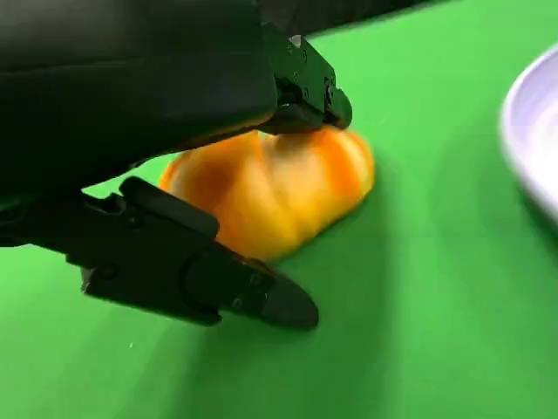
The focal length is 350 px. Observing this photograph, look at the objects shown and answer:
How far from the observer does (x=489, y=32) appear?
0.249 meters

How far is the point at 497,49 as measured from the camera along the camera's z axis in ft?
0.745

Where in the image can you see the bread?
(279, 187)

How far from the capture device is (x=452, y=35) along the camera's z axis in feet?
0.894

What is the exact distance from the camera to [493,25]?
25.5cm

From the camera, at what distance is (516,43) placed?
0.222 m

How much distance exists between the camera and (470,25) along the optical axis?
0.892 ft
